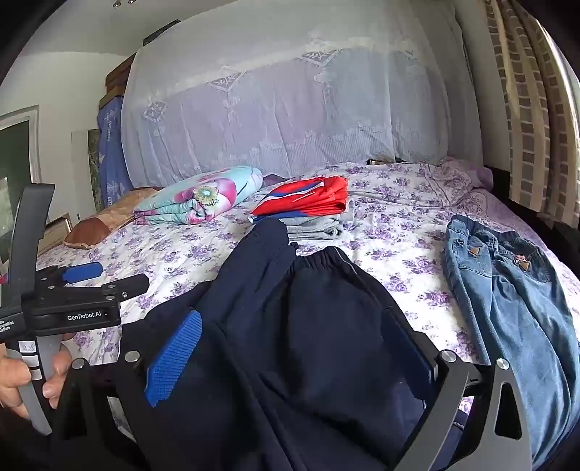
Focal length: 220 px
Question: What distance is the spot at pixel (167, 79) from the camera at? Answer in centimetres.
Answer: ~80.5cm

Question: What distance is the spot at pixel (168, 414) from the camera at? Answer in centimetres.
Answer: ~14.4cm

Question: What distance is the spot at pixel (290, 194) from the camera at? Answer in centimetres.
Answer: ~54.0cm

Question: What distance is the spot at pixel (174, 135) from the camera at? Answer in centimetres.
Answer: ~94.6cm

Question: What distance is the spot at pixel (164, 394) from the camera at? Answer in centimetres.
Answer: ~6.4cm

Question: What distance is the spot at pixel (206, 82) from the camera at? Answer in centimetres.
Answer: ~80.8cm

